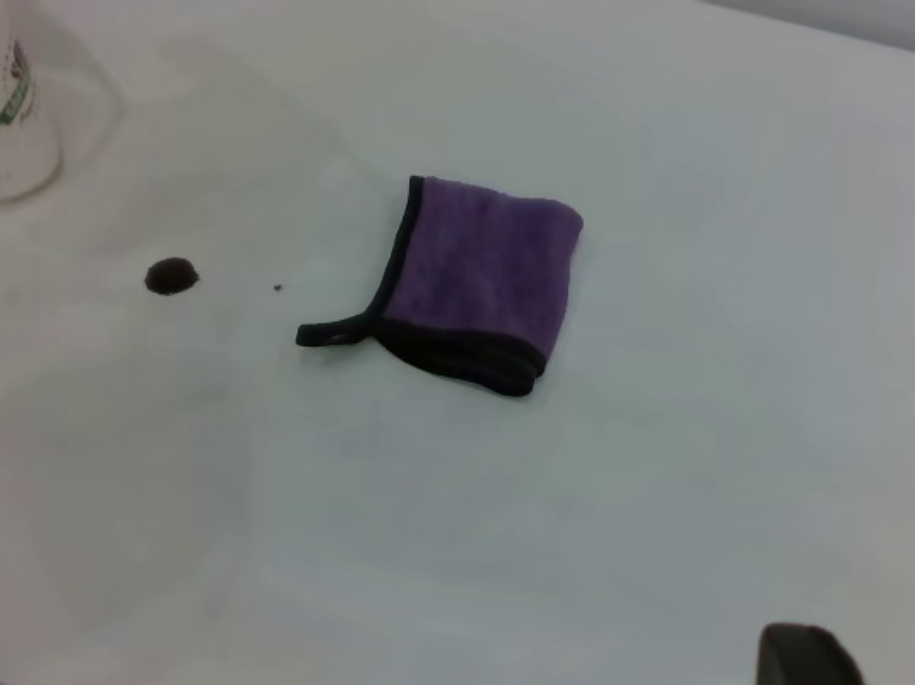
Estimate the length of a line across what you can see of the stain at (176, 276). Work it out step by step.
Actual span: about 2.8 cm
Edge pixels: (146, 276), (198, 276)
Span in pixels = 198 - 146 = 52 px
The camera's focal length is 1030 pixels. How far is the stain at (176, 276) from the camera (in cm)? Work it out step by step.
Distance from the camera = focal length * actual span / span in pixels = 1030 * 2.8 / 52 = 55.5 cm
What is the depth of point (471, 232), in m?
0.594
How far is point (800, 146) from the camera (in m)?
0.670
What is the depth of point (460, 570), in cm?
49.5
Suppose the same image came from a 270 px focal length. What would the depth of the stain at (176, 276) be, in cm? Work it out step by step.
Distance from the camera = focal length * actual span / span in pixels = 270 * 2.8 / 52 = 14.5 cm
